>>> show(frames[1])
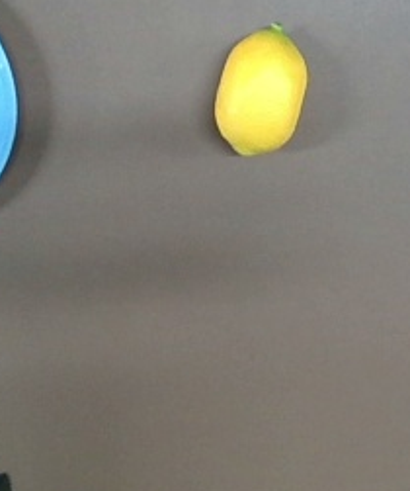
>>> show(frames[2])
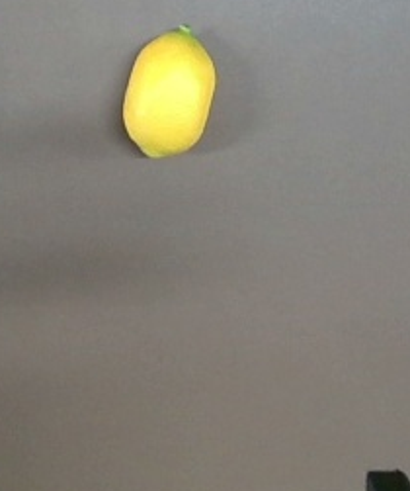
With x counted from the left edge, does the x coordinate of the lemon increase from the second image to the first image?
Yes

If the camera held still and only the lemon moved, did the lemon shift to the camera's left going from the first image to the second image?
Yes

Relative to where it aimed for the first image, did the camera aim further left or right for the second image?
Right

